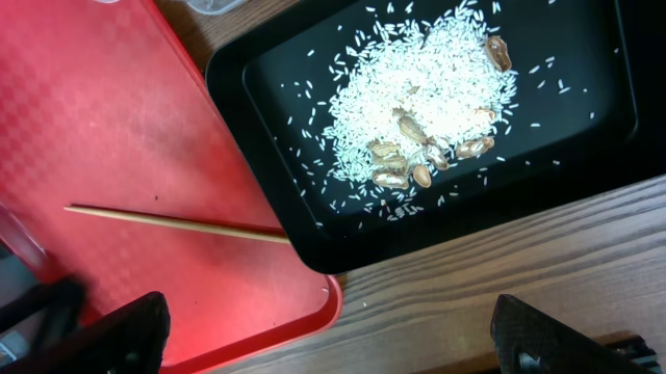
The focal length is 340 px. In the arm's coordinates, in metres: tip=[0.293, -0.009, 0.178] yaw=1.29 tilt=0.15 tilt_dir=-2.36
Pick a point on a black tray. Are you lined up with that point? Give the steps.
Black tray: pixel (569, 30)
Where the gripper would land: (361, 149)
Offset right in the picture ≈ 0.133 m
Offset up in the picture ≈ 0.085 m
Picture right, in the arm's axes = (cos(yaw), sin(yaw)) = (cos(1.29), sin(1.29)) = (0.277, 0.961)
Picture up, in the arm's axes = (-sin(yaw), cos(yaw)) = (-0.961, 0.277)
Move = offset right × picture right + offset up × picture up = 0.133 × (0.277, 0.961) + 0.085 × (-0.961, 0.277) = (-0.045, 0.151) m
Goal = tip + move = (0.293, -0.009) + (-0.045, 0.151) = (0.248, 0.142) m
Length of the move = √((-0.045)² + 0.151²) = 0.158 m
Lined up (within 0.02 m)? 0.158 ≥ 0.02, so no
